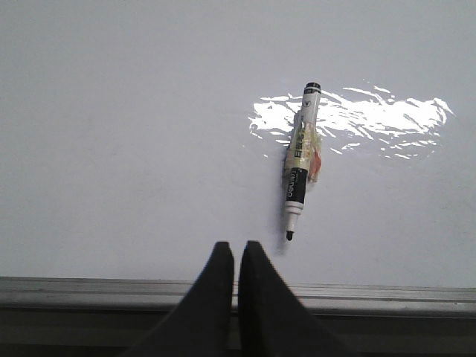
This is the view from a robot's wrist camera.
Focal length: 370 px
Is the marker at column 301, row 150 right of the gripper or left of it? Right
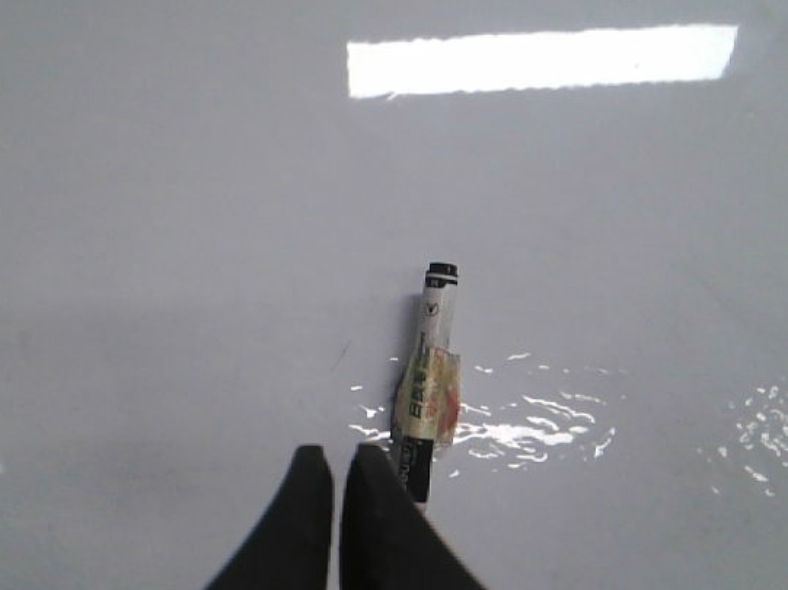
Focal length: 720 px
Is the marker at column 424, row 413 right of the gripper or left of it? Right
